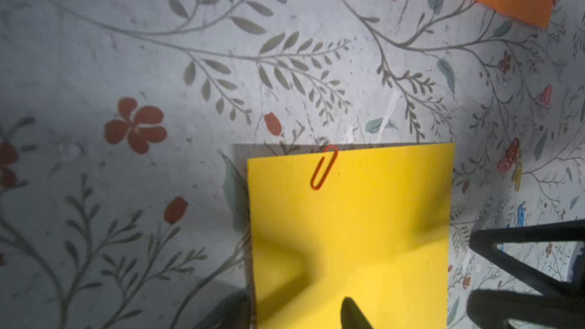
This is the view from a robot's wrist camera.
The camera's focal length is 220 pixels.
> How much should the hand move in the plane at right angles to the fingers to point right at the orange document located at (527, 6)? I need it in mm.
Right 179mm; up 127mm
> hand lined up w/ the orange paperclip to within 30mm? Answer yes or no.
No
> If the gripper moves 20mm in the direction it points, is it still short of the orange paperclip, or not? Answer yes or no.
Yes
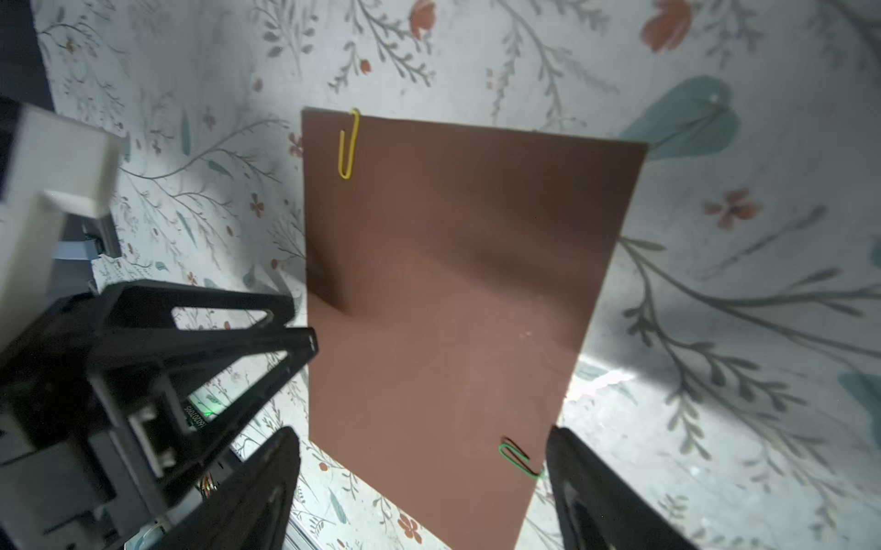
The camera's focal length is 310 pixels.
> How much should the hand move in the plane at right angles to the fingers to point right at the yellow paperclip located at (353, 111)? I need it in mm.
Left 34mm; up 85mm
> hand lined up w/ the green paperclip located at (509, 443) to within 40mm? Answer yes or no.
No
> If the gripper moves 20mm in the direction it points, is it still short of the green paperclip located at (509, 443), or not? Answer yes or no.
Yes
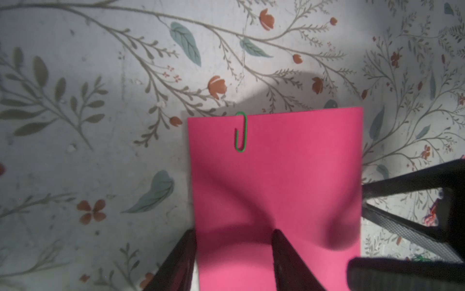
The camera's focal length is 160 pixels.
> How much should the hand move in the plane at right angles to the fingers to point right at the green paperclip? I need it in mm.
Right 5mm; up 58mm
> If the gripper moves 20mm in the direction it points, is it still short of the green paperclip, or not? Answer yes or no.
Yes
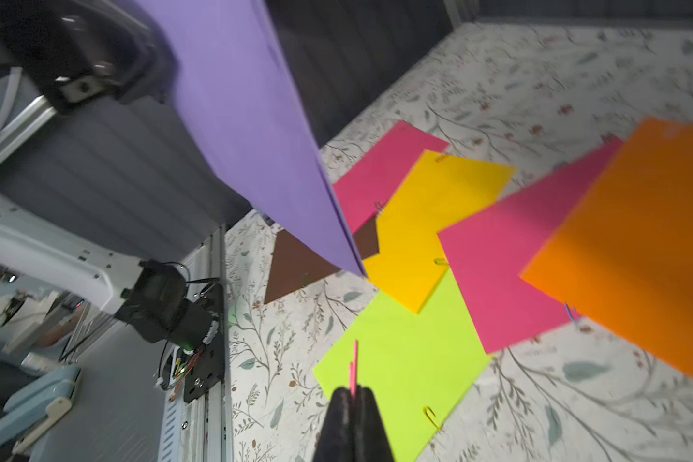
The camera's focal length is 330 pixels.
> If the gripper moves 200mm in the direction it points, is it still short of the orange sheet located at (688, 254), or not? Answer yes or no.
No
